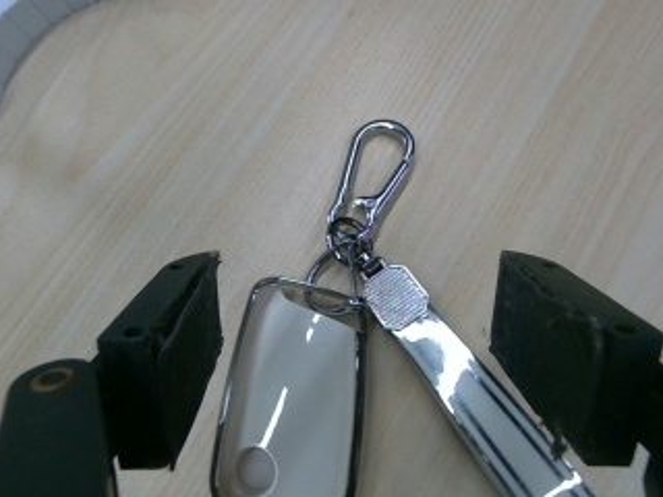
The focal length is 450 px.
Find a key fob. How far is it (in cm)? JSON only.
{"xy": [291, 411], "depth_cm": 13.0}
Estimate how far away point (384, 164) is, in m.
0.16
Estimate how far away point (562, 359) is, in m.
0.07
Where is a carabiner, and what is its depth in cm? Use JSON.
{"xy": [373, 203], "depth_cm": 15.0}
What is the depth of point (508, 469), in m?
0.11
